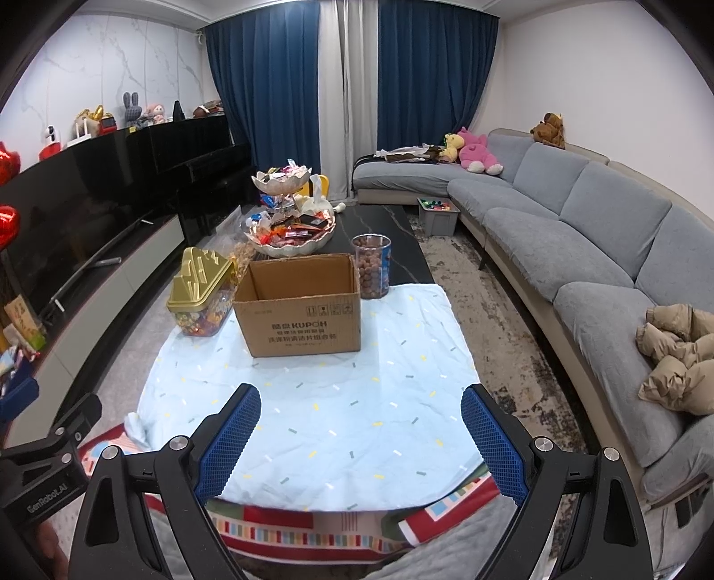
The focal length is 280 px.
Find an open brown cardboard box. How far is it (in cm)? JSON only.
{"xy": [301, 306], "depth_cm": 47.1}
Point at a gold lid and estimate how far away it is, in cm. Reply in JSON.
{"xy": [201, 290], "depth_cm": 55.7}
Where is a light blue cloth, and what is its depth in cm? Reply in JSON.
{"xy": [321, 415], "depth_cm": 44.9}
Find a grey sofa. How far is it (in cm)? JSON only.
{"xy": [580, 232], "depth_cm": 116.3}
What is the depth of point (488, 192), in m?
1.529
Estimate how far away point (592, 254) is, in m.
0.939
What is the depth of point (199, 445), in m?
0.070
